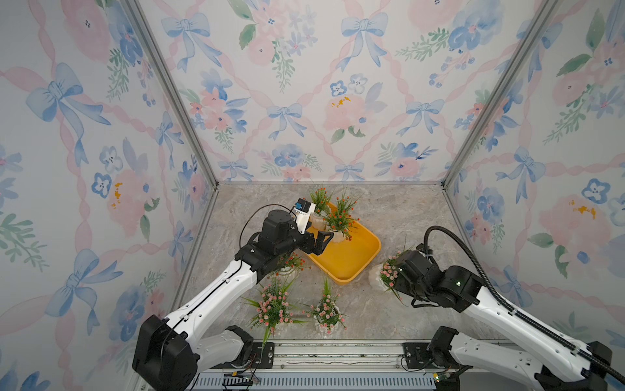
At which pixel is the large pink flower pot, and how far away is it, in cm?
(274, 309), 69.3 cm
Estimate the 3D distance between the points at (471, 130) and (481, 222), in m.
0.390
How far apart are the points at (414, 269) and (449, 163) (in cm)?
82.8
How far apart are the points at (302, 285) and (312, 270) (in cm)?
6.7
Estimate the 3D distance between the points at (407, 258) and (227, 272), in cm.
40.3
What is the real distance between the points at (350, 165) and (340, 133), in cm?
18.7
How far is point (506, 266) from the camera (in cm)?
87.7
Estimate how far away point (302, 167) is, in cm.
119.7
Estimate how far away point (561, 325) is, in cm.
67.5
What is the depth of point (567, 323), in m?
0.659
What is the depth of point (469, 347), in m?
0.604
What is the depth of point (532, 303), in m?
0.772
